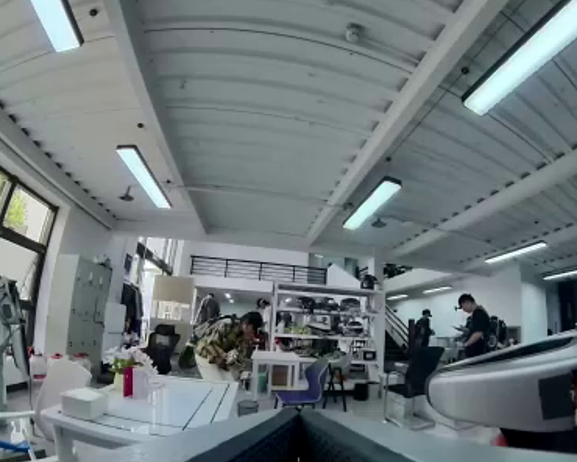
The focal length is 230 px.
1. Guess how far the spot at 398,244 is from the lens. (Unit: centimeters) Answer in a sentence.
In this image, the depth of the spot at 398,244 is roughly 463 cm.
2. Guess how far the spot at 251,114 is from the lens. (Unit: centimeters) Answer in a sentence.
In this image, the depth of the spot at 251,114 is roughly 211 cm.
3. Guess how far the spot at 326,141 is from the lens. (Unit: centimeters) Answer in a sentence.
In this image, the depth of the spot at 326,141 is roughly 235 cm.
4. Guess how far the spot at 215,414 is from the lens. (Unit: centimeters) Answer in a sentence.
In this image, the depth of the spot at 215,414 is roughly 68 cm.
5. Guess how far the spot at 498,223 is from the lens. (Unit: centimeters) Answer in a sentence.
In this image, the depth of the spot at 498,223 is roughly 317 cm.
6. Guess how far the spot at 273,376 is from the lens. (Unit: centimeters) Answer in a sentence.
In this image, the depth of the spot at 273,376 is roughly 318 cm.
